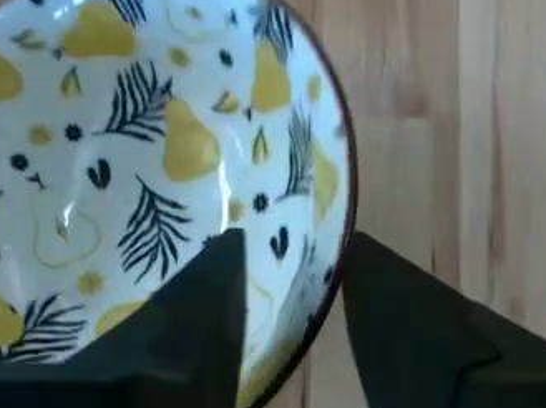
**Measure the sideways offset of the mini bowl @ x=102, y=178 from the jaws. [centimeters] Number only. Use signs: + is right.**
-4.6

**How far ahead, along the approach direction, is the mini bowl @ x=102, y=178 from the gripper fingers, in centimeters? Number only.**
2.1

